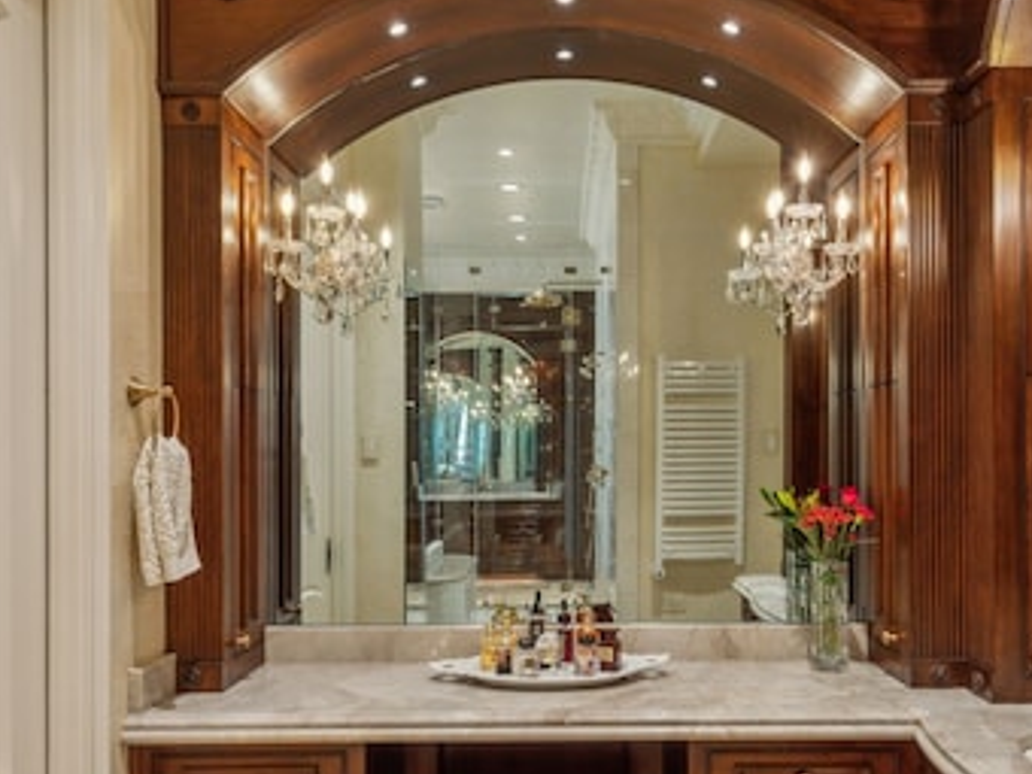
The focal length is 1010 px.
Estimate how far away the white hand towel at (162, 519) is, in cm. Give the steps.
Opposite edges: (157, 433), (172, 583)
Real span ≈ 37.5 cm
Span in pixels = √((172 - 157)² + (583 - 433)²) = 151 px
Depth = focal length · real span / span in pixels = 1010 · 37.5 / 151 = 250.8 cm
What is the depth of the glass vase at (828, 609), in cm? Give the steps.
Opposite edges: (827, 560), (828, 672)
Real span ≈ 33.1 cm
Span in pixels = √((828 - 827)² + (672 - 560)²) = 112 px
Depth = focal length · real span / span in pixels = 1010 · 33.1 / 112 = 298.5 cm
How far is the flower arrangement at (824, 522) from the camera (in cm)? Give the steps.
Opposite edges: (767, 516), (874, 511)
Real span ≈ 31.4 cm
Span in pixels = √((874 - 767)² + (516 - 511)²) = 107 px
Depth = focal length · real span / span in pixels = 1010 · 31.4 / 107 = 296.4 cm
